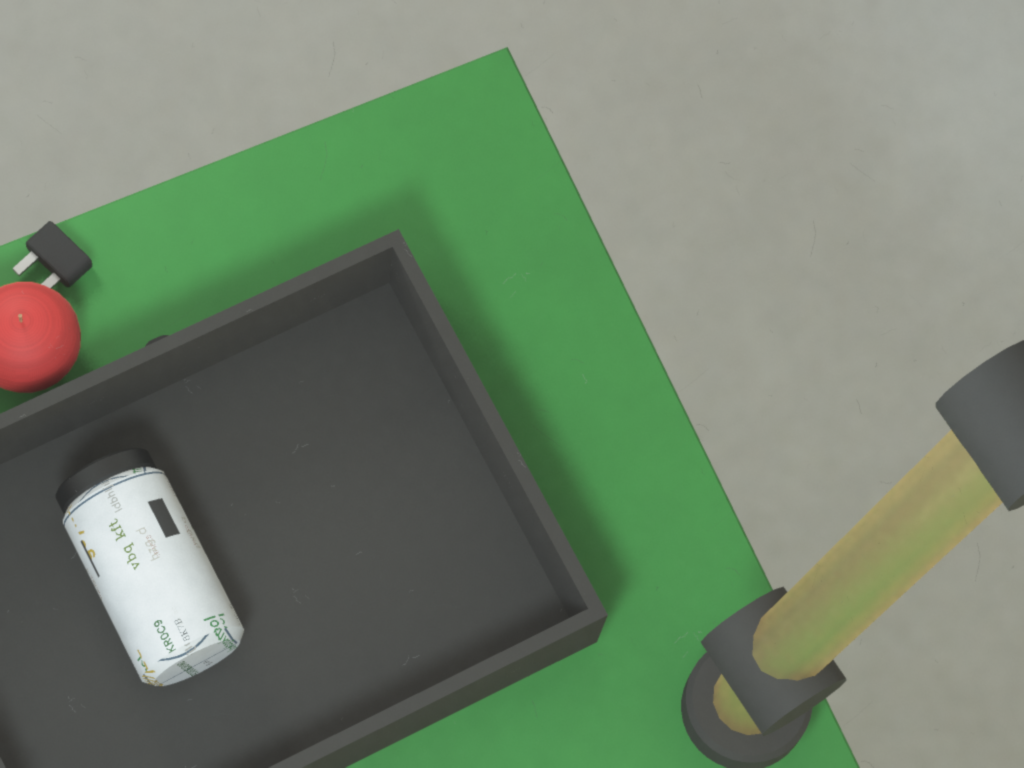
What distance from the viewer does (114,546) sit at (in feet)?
6.981

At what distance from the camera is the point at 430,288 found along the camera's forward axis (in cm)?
219.7

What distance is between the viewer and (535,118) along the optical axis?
7.617ft

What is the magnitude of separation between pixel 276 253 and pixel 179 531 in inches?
9.35

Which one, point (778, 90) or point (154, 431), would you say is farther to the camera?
point (778, 90)

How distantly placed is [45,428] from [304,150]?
0.279m

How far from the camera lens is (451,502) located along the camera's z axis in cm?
222.6

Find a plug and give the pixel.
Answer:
(55,256)

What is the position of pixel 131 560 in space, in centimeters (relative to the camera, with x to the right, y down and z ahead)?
(-24.7, 11.5, 212.3)

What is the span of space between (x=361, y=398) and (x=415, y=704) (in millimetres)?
243

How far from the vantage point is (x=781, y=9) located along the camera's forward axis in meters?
3.397

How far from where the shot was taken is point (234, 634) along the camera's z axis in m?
2.132

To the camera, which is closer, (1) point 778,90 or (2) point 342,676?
(2) point 342,676

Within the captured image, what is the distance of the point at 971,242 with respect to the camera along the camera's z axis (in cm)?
333.1

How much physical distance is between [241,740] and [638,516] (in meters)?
0.311

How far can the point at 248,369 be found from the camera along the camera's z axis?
88.41 inches

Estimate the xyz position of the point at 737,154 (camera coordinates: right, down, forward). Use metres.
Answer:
(0.230, -0.235, 3.343)
